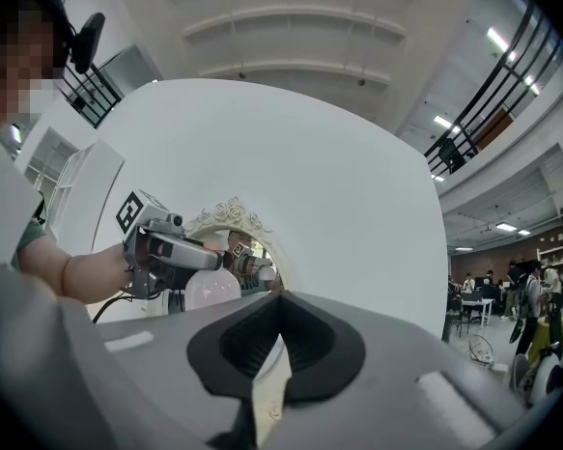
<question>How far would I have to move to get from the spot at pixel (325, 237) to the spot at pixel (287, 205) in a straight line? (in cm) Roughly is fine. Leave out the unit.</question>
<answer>16</answer>
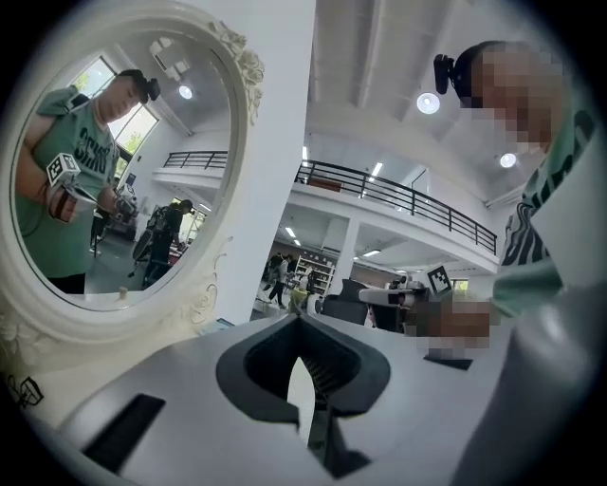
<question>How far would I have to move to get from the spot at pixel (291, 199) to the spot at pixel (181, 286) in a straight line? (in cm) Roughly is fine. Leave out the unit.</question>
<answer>279</answer>
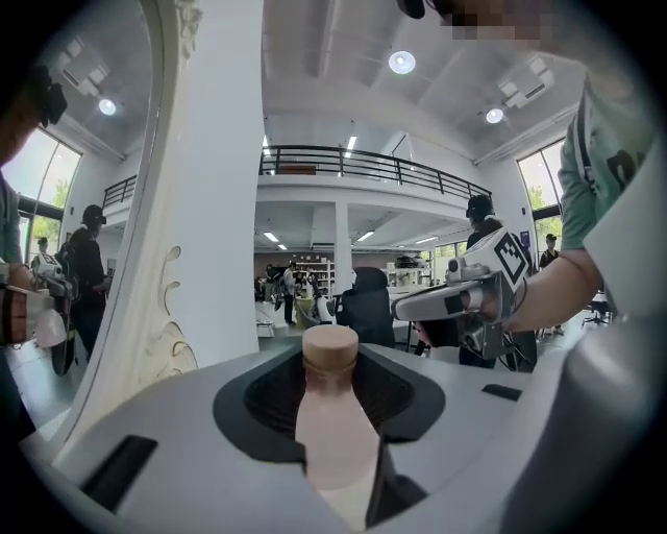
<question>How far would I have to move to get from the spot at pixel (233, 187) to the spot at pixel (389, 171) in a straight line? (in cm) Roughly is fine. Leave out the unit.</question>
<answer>343</answer>
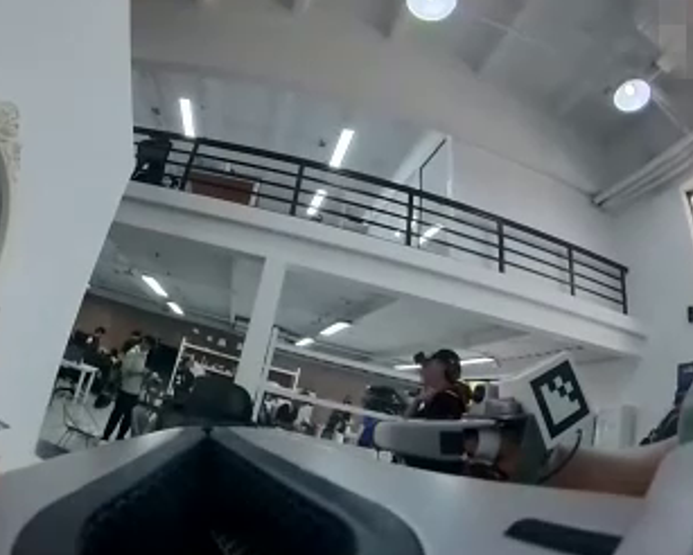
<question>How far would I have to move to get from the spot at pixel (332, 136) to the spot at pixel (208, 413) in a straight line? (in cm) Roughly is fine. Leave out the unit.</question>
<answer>459</answer>
